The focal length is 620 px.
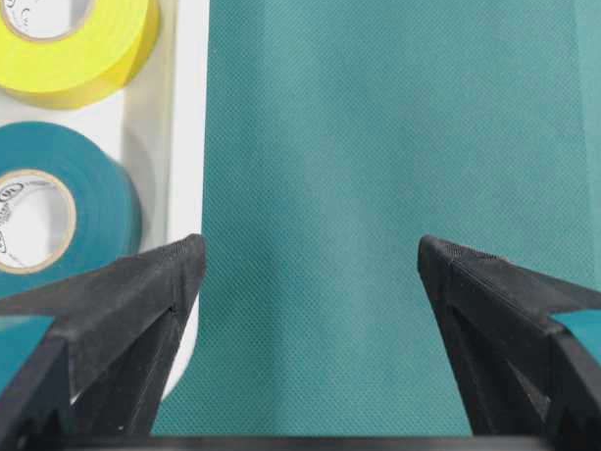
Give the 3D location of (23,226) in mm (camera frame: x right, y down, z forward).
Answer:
(-105, 1, 234)

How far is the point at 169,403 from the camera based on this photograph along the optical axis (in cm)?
22.2

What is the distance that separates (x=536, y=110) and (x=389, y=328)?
100 millimetres

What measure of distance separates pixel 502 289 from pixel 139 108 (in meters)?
0.171

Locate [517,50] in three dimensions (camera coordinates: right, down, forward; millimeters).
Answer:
(84, -68, 241)

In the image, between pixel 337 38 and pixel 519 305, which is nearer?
pixel 519 305

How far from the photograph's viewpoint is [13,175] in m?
0.219

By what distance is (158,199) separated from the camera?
0.236 metres

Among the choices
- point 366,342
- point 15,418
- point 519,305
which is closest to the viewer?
point 15,418

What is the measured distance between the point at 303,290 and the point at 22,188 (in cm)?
11.1

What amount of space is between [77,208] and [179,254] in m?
0.087

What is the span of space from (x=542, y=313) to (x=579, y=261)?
0.449 ft

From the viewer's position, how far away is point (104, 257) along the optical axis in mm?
213

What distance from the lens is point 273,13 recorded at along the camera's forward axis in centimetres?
24.7

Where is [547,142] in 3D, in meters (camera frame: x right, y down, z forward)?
(0.092, -0.031, 0.234)

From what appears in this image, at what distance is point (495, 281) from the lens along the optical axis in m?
0.120

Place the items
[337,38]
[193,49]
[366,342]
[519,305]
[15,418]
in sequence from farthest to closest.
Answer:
[337,38] → [366,342] → [193,49] → [519,305] → [15,418]

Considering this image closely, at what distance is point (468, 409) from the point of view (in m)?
0.133

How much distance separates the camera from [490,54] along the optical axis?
241 millimetres

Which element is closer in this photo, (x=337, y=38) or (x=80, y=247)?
(x=80, y=247)

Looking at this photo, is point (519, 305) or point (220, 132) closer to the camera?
point (519, 305)

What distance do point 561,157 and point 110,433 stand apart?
18.6 cm

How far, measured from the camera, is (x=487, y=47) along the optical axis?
24.1 cm
